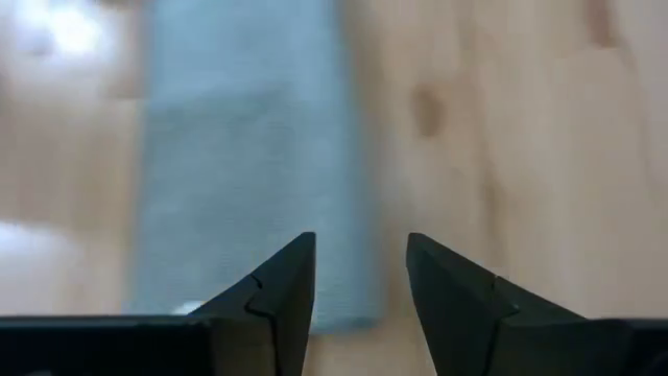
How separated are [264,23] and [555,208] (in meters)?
0.221

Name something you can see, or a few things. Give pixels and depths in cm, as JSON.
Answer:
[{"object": "towel", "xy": [245, 157], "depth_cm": 21.3}]

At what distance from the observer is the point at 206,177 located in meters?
0.214

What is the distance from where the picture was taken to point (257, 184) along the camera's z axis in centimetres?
20.7

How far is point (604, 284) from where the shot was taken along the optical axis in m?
0.166

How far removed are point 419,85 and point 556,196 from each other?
10.1 centimetres

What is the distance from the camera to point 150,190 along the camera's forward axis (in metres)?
0.217

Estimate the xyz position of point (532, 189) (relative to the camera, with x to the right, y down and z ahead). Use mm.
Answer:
(107, -1, 184)

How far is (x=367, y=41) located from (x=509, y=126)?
0.106 metres

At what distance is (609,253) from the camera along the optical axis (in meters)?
0.170

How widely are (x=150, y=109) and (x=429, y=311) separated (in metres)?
0.231

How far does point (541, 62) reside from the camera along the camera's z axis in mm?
203

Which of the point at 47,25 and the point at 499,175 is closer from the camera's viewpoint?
the point at 499,175

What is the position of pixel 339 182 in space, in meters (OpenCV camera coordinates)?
(0.002, -0.005, 0.200)

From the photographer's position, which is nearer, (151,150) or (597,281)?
(597,281)

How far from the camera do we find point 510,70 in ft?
0.670

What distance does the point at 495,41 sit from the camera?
21.1 centimetres

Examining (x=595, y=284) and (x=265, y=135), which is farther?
(x=265, y=135)
